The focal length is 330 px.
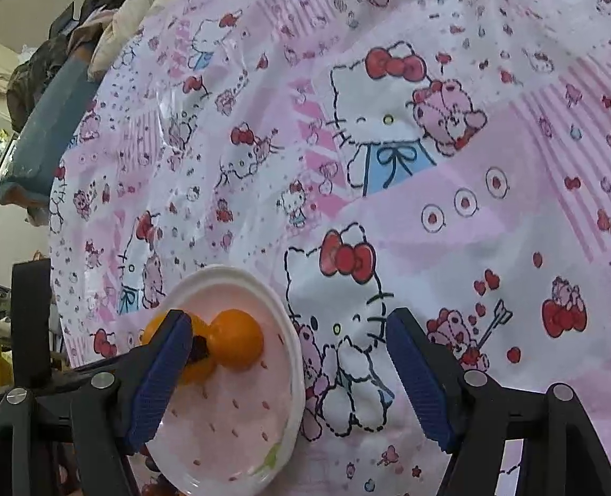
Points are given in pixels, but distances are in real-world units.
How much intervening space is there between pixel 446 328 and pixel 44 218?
0.967 m

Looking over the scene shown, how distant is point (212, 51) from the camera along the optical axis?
0.406m

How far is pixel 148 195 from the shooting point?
15.54 inches

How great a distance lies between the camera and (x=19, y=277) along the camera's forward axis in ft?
0.462

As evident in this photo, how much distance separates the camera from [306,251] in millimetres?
231

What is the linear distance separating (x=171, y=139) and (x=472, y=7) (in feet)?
1.297

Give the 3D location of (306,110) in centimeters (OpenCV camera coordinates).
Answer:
(0.2, -12.4, 27.7)

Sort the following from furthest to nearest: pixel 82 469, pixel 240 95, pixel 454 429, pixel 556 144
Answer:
pixel 240 95
pixel 556 144
pixel 454 429
pixel 82 469

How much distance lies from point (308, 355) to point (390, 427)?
77mm

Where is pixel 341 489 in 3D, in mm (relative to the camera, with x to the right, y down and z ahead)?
(24, 150, 162)

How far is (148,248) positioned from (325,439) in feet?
0.938

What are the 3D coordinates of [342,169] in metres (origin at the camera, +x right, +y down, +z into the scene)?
(0.027, -0.057, 0.233)

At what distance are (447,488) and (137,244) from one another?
1.309ft

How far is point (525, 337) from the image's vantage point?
5.64 inches

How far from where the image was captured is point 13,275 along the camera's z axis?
5.43 inches

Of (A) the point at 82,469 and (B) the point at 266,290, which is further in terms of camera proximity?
(B) the point at 266,290

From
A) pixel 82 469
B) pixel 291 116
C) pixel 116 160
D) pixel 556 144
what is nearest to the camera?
pixel 82 469

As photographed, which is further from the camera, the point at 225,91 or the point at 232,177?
the point at 225,91

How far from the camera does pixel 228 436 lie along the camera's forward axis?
0.755 feet

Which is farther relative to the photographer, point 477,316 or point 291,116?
point 291,116

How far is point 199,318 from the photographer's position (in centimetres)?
28.2

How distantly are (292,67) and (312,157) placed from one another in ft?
0.415

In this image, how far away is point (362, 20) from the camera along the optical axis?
0.831ft
